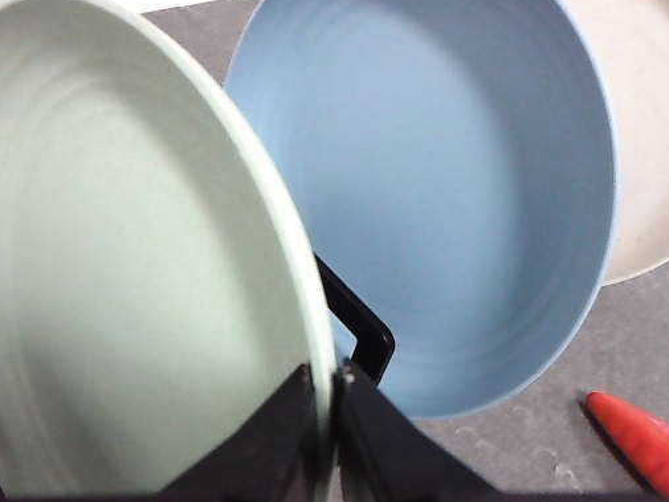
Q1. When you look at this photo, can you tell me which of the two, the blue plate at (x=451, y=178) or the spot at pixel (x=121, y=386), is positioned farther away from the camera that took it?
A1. I'd go with the blue plate at (x=451, y=178).

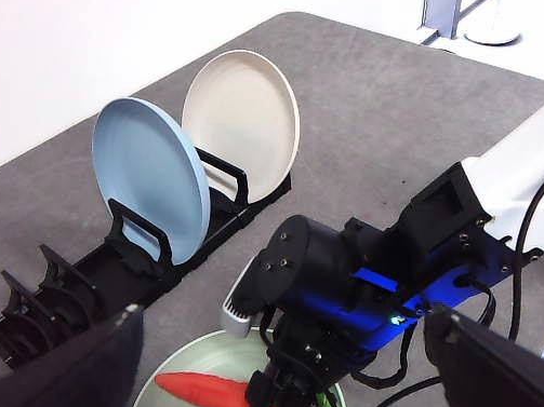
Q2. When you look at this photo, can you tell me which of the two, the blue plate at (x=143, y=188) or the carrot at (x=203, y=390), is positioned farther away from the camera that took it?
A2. I'd go with the blue plate.

